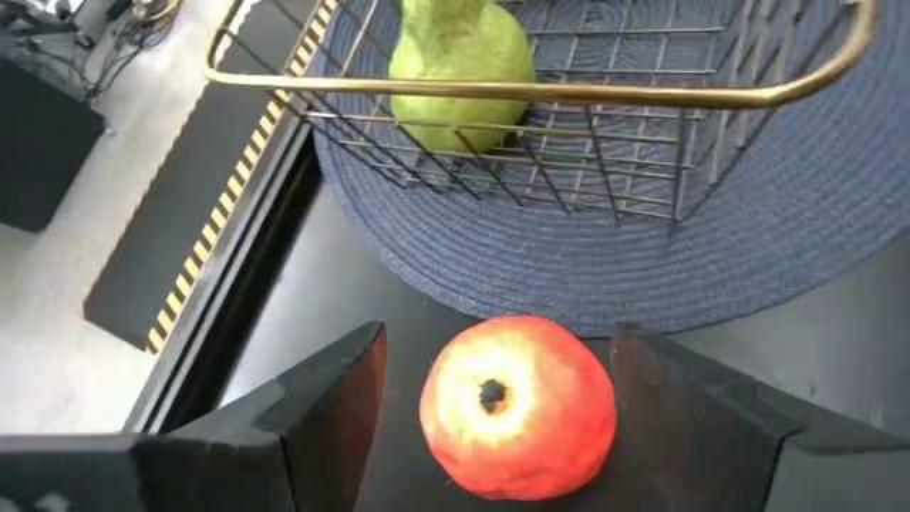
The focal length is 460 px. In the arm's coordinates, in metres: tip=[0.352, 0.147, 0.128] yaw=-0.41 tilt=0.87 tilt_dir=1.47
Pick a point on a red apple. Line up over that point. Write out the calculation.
Red apple: pixel (519, 410)
Where the gripper would land: (547, 387)
Error right in the image: about -0.010 m
Error up in the image: about -0.007 m
Image right, in the arm's axes = (cos(yaw), sin(yaw)) = (cos(-0.41), sin(-0.41)) = (0.917, -0.399)
Image up, in the arm's axes = (-sin(yaw), cos(yaw)) = (0.399, 0.917)
Move = error right * image right + error up * image up = -0.010 * (0.917, -0.399) + (-0.007) * (0.399, 0.917) = (-0.012, -0.002) m
New position = tip + move = (0.352, 0.147) + (-0.012, -0.002) = (0.340, 0.145) m
Length of the move = sqrt((-0.012)^2 + (-0.002)^2) = 0.012 m
Lined up already (within 0.02 m)? 0.012 < 0.02, so yes
